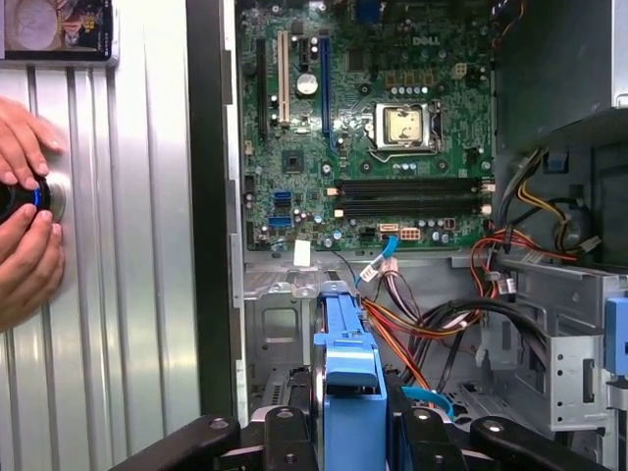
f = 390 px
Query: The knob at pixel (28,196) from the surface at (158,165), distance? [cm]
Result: As the crow flies, the knob at pixel (28,196) to the surface at (158,165) is 11.9 cm.
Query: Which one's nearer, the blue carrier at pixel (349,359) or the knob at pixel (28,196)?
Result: For the blue carrier at pixel (349,359) versus the knob at pixel (28,196), closer to the camera is the blue carrier.
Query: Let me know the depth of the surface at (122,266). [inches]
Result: The distance between the lens and the surface at (122,266) is 15.7 in.
